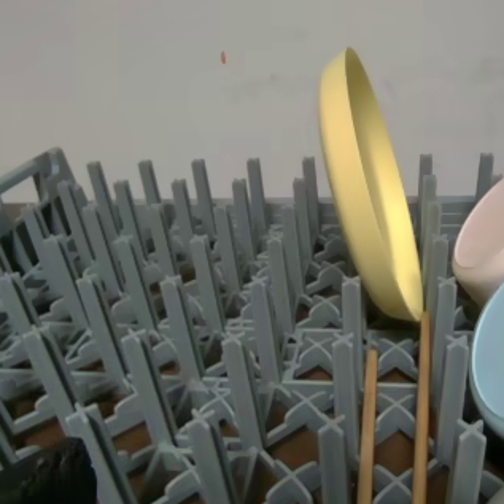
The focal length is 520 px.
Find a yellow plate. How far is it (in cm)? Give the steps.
Pixel: (382, 259)
Opposite edges: (334, 61), (401, 318)
Span in pixels = sqrt((401 - 334)**2 + (318 - 61)**2) = 266 px
True span ~ 15.3 cm
Distance = focal length * true span / span in pixels = 520 * 15.3 / 266 = 29.9 cm
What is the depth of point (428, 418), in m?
0.278
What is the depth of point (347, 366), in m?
0.247
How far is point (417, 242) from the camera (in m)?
0.446
